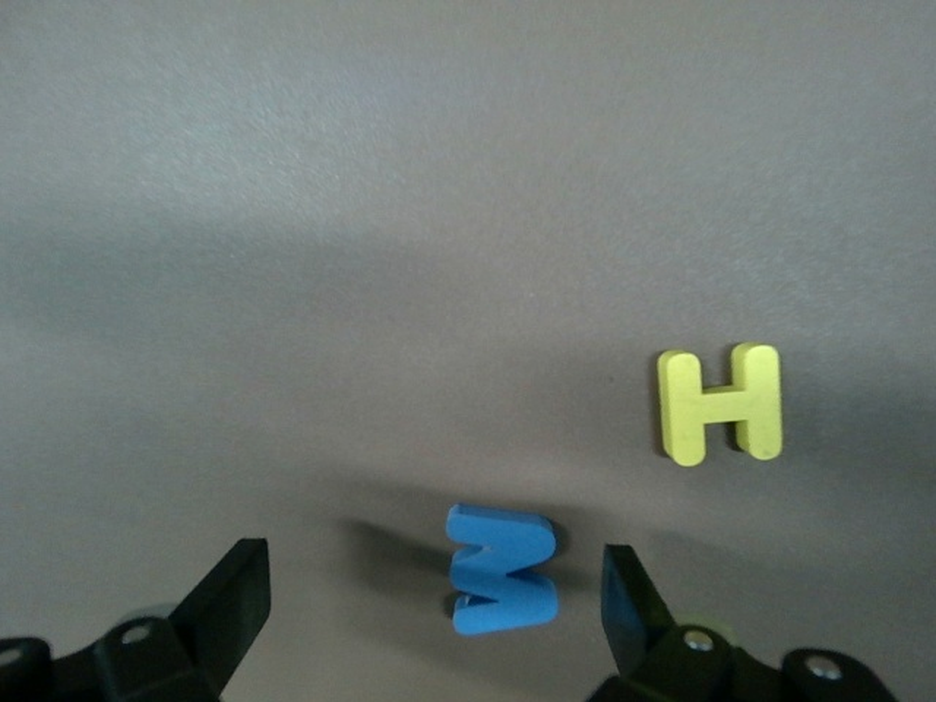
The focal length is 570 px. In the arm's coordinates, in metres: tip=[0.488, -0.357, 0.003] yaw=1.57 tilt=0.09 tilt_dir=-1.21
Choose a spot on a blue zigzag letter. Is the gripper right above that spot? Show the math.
Blue zigzag letter: at (505, 595)
Where the gripper would land: (441, 557)
Offset right in the picture: about 0.020 m
Offset up in the picture: about -0.009 m
Picture right, in the arm's axes = (cos(yaw), sin(yaw)) = (cos(1.57), sin(1.57)) = (0.001, 1.000)
Picture up, in the arm's axes = (-sin(yaw), cos(yaw)) = (-1.000, 0.001)
Move = offset right * picture right + offset up * picture up = 0.020 * (0.001, 1.000) + (-0.009) * (-1.000, 0.001) = (0.009, 0.020) m
New position = tip + move = (0.488, -0.357) + (0.009, 0.020) = (0.497, -0.337) m
Distance to move = sqrt(0.009^2 + 0.020^2) = 0.022 m
Lined up (within 0.02 m)? 0.022 >= 0.02, so no
